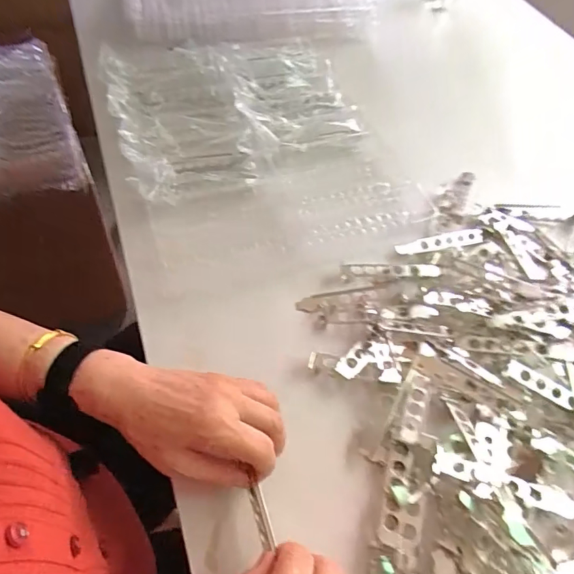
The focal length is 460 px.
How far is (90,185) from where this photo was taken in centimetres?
90.6

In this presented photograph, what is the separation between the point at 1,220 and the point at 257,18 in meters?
0.568

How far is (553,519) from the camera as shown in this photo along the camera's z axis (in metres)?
0.398

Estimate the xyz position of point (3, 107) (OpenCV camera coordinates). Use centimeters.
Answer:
(-55.0, -34.8, 87.0)

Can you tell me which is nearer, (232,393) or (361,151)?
(232,393)

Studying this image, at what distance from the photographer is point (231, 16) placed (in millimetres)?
775

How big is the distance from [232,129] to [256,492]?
45.5 cm

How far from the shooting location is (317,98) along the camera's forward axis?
0.675m

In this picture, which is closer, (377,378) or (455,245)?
(377,378)

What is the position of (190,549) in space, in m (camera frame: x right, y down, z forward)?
(-0.076, 0.209, 0.350)

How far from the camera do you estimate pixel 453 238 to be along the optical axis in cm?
57.3

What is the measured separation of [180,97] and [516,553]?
2.169 ft

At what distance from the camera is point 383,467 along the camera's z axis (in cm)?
40.0

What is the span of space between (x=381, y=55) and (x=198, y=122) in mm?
444

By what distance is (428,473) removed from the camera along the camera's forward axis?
0.390 m

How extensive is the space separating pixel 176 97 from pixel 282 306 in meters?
0.369

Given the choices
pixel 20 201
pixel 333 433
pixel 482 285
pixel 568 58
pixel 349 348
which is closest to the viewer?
pixel 333 433

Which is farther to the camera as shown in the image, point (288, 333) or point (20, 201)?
point (20, 201)

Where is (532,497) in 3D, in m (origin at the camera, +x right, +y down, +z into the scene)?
(0.198, 0.171, 0.375)

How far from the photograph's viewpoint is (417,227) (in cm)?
57.7

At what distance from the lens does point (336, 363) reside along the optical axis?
0.446 m

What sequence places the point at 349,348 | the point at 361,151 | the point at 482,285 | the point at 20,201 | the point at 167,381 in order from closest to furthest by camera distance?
the point at 167,381
the point at 349,348
the point at 482,285
the point at 361,151
the point at 20,201

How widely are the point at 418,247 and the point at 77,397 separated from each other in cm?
40.7
